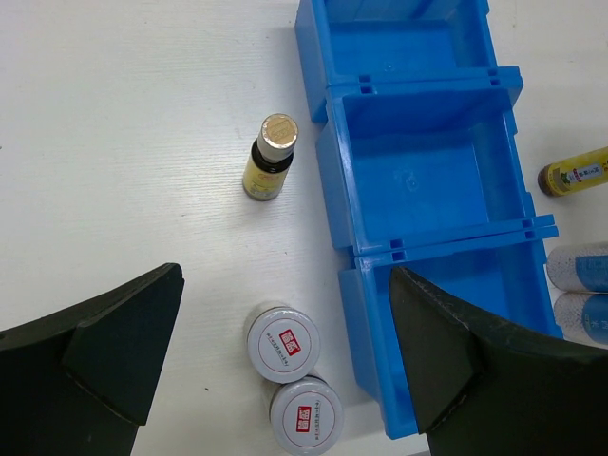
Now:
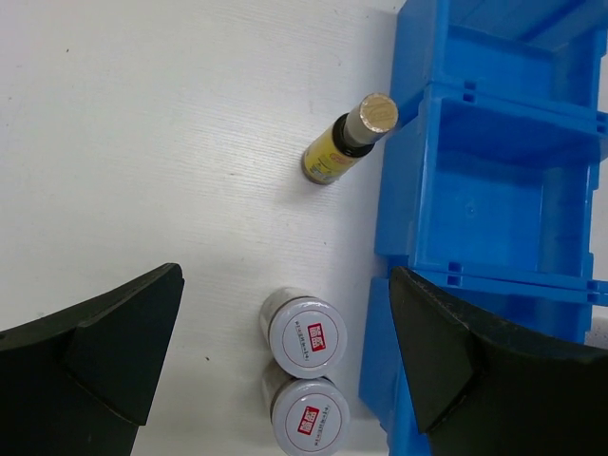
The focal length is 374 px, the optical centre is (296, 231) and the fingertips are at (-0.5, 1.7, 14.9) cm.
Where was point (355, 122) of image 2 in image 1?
[264, 144]
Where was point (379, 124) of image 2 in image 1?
[283, 141]
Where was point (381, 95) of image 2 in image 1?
[278, 115]
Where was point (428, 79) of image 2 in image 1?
[326, 83]
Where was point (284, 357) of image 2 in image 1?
[266, 368]
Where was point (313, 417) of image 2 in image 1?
[307, 415]
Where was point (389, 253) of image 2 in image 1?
[342, 245]
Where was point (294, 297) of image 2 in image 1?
[262, 312]
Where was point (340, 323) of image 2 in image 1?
[308, 323]
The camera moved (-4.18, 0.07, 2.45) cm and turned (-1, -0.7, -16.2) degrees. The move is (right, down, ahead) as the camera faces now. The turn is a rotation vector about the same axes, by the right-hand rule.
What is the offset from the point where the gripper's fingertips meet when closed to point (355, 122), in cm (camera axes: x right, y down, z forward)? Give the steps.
Match in image 1: (264, 144)
Lens distortion: small
Without the rotation = (264, 144) rotated by (1, 0.7, 16.2) degrees = (295, 132)
Parallax in x = 295 - 355 = -60 px
Pixels from centre = 295 - 296 = -1 px
Depth = (focal length * move right - pixels from centre * move ahead) / parallax = (374 * (-4.18) - (-1) * 2.45) / (-60) = (-1563.32 - (-2.45)) / (-60) = -1560.87 / (-60) = 26.0 cm
Right of the camera = (x - centre x) * depth / focal length = (355 - 296) * 26.0 / 374 = 4.1 cm
Down from the camera = (y - centre y) * depth / focal length = (122 - 231) * 26.0 / 374 = -7.6 cm
From the fingertips = (right, down, depth) - fingertips = (4.1, -7.6, 26.0) - (-0.5, 1.7, 14.9) = (4.6, -9.3, 11.1) cm
Is that point where the fingertips would close? no
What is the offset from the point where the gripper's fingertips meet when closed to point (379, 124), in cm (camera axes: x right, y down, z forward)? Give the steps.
Match in image 1: (283, 141)
Lens distortion: small
Without the rotation = (283, 141) rotated by (1, 0.7, 16.2) degrees = (314, 135)
Parallax in x = 314 - 379 = -65 px
Pixels from centre = 314 - 296 = 18 px
Depth = (focal length * move right - pixels from centre * move ahead) / parallax = (374 * (-4.18) - 18 * 2.45) / (-65) = (-1563.32 - 44.1) / (-65) = -1607.42 / (-65) = 24.7 cm
Right of the camera = (x - centre x) * depth / focal length = (379 - 296) * 24.7 / 374 = 5.5 cm
Down from the camera = (y - centre y) * depth / focal length = (124 - 231) * 24.7 / 374 = -7.1 cm
From the fingertips = (right, down, depth) - fingertips = (5.5, -7.1, 24.7) - (-0.5, 1.7, 14.9) = (6.0, -8.8, 9.8) cm
Is that point where the fingertips would close? no
